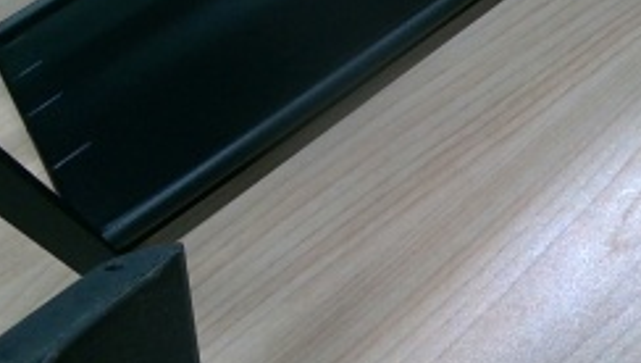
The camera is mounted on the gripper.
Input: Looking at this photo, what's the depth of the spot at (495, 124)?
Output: 0.168 metres
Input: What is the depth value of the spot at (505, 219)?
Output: 0.144 metres
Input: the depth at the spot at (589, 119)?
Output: 0.156 metres
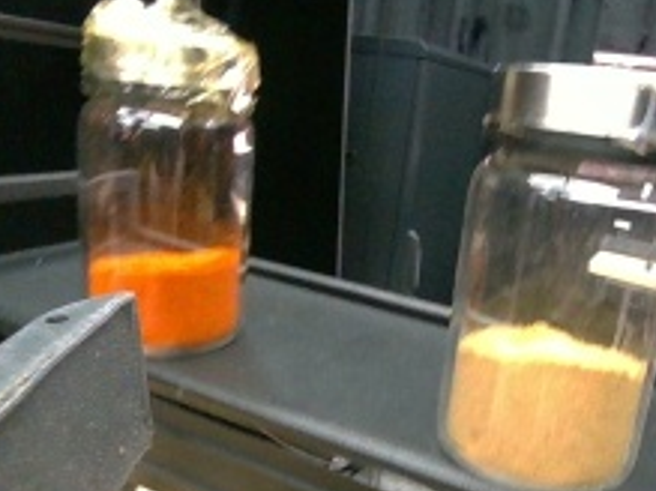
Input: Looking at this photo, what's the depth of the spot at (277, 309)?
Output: 0.267 metres
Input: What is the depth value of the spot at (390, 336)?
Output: 0.246 metres
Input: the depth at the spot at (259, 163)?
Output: 1.405 metres
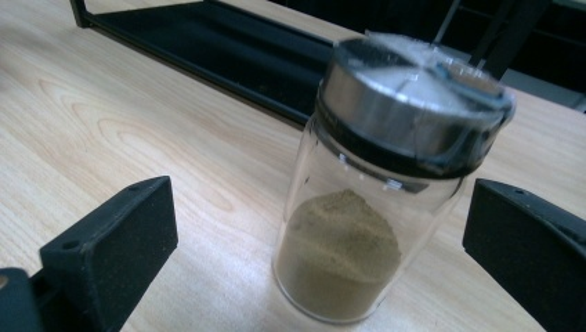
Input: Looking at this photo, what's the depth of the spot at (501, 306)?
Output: 0.162 metres
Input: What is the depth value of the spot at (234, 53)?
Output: 0.335 metres
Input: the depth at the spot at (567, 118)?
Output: 0.420 metres
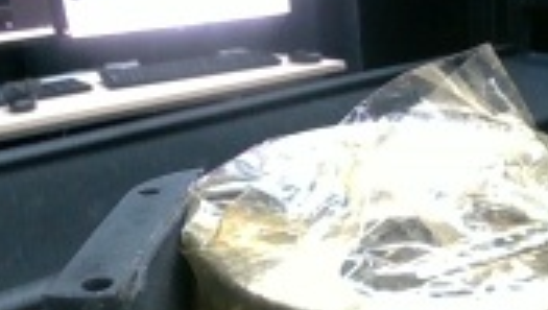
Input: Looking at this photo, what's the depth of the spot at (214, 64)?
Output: 1.913 metres
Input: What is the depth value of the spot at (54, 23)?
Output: 1.997 metres
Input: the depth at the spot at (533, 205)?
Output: 0.084 metres
